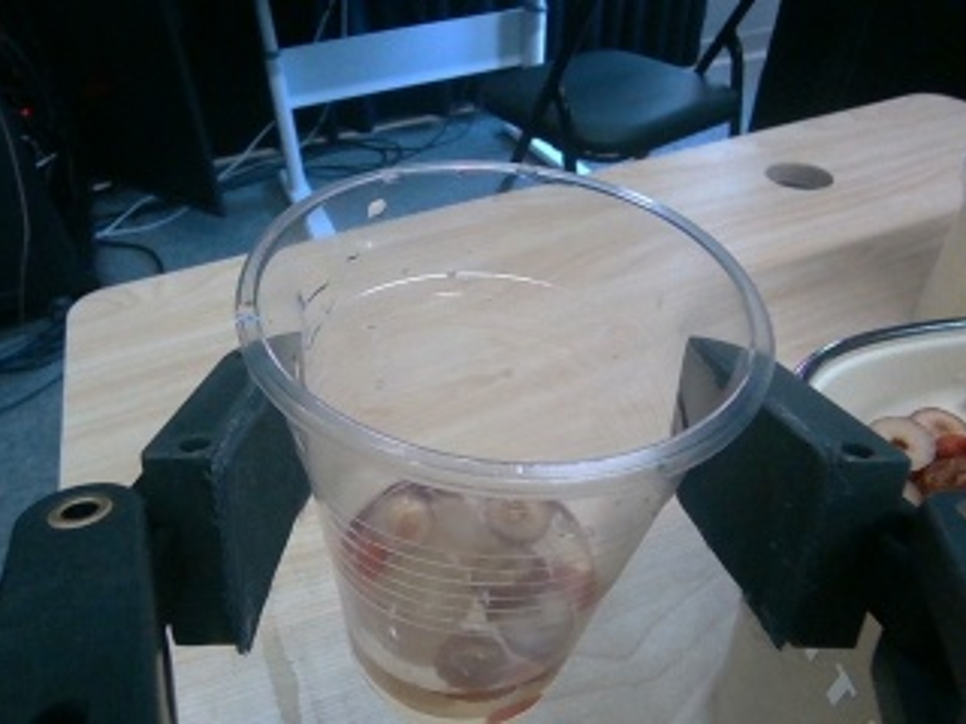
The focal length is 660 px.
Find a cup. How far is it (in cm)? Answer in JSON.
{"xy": [478, 300], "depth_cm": 12.9}
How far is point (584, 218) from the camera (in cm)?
11.2
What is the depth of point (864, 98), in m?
1.432
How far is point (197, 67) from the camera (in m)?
1.854
